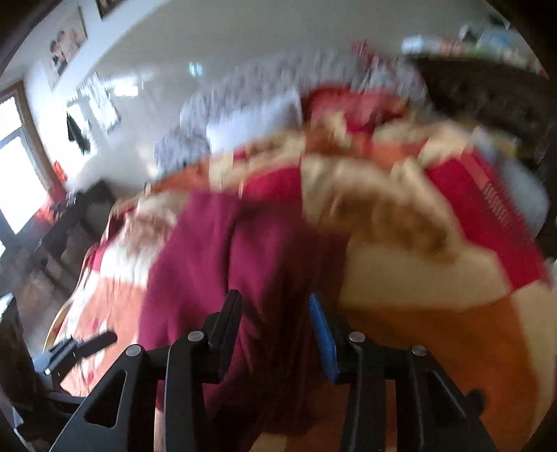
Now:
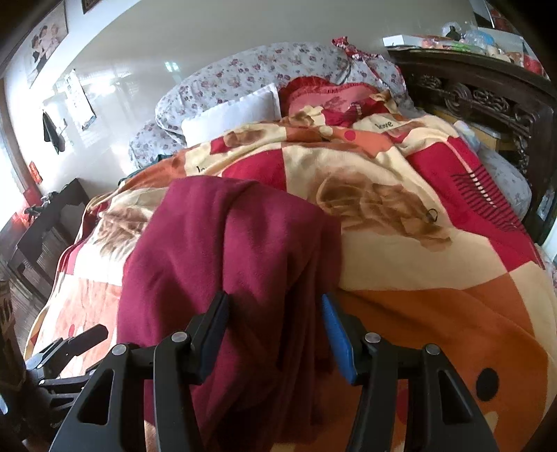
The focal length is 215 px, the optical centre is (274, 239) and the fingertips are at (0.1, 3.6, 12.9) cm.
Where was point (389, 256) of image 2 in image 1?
[394, 273]
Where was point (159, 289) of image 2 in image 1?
[178, 294]
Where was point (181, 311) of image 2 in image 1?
[195, 316]
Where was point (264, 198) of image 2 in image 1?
[267, 218]
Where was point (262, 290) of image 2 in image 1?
[261, 300]
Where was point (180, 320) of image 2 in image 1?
[193, 324]
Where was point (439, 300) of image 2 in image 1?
[440, 320]
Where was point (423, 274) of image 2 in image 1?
[426, 292]
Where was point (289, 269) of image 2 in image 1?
[286, 283]
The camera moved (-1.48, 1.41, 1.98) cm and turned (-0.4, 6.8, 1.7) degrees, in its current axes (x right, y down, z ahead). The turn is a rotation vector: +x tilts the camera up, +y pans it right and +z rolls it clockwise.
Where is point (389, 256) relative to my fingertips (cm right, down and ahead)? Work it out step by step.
Match in image 1: (394, 273)
Lens distortion: large, but it mostly cancels out here
With the camera's turn undone = (394, 273) rotated by (0.4, -6.8, -1.7) degrees = (363, 267)
Shift in x = 363 − 389 = -26 px
Pixels from centre = 363 − 274 = 89 px
Depth = (focal length × move right − pixels from centre × move ahead) ÷ shift = (215 × (-1.48) − 89 × 1.98) ÷ (-26) = (-318.2 − 176.22) ÷ (-26) = -494.42 ÷ (-26) = 19.0 cm
Right of the camera ≈ 11.3 cm
Down from the camera ≈ 1.7 cm
Offset = (right, down, depth) − fingertips = (11.3, 1.7, 19.0) − (0.1, 3.6, 12.9) = (11.2, -1.9, 6.1) cm
Is that point where the fingertips would close? no
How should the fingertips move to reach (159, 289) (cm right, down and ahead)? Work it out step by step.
Match in image 1: (178, 294)
Lens distortion: too large to triangulate
Depth by eye ≈ 13.7 cm
Right of the camera ≈ -8.4 cm
Down from the camera ≈ 3.6 cm
Offset = (right, down, depth) − fingertips = (-8.4, 3.6, 13.7) − (0.1, 3.6, 12.9) = (-8.5, 0.0, 0.8) cm
Is that point where the fingertips would close? no
